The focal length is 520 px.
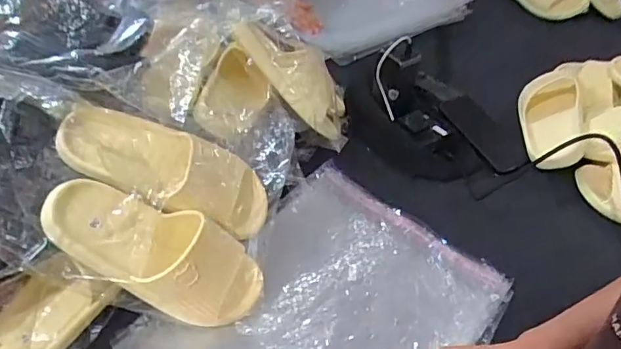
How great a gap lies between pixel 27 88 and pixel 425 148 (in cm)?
57.2

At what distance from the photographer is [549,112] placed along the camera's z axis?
954 millimetres

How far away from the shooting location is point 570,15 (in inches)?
52.78

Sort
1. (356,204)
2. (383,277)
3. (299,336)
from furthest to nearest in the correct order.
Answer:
1. (356,204)
2. (383,277)
3. (299,336)

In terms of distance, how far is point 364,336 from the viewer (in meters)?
0.608

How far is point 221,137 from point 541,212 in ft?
1.636

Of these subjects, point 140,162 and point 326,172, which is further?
point 326,172

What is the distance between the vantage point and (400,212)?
72.5cm

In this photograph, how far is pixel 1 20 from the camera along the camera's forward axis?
1.985 ft

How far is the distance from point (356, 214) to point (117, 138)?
33.8 cm

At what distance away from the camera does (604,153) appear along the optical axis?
0.851 meters

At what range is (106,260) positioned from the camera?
1.782 feet

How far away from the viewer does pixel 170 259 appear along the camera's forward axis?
0.587 metres

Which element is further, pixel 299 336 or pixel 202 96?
pixel 202 96

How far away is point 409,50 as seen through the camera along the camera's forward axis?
2.798 feet

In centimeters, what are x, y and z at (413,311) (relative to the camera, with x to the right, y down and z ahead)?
(12.7, 17.0, 63.7)

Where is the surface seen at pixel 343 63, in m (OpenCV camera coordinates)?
(0.068, -0.229, 1.063)

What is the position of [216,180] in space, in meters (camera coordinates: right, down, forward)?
(-0.107, 0.007, 0.591)

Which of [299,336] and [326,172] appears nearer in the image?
[299,336]

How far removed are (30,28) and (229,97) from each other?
0.267 m

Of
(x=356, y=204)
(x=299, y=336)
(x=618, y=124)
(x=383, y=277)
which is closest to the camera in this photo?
(x=299, y=336)

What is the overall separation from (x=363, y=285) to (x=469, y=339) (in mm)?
141

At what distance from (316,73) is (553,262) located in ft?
1.473
